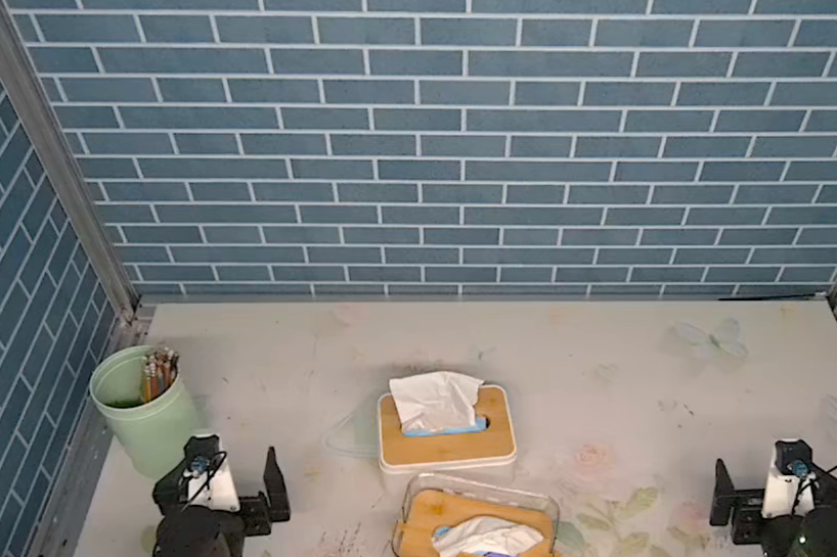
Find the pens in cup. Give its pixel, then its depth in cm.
(158, 369), 90.6 cm
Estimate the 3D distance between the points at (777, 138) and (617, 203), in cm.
23.1
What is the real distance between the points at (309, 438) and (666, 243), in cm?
62.6
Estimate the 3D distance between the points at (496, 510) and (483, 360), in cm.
31.5
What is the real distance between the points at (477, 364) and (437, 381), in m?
0.20
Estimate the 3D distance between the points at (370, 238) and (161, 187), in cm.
31.3
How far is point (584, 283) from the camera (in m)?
1.26
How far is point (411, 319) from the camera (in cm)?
121.4
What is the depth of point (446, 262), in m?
1.21
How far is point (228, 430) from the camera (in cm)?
107.2
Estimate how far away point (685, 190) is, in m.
1.11
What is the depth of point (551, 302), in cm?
126.6
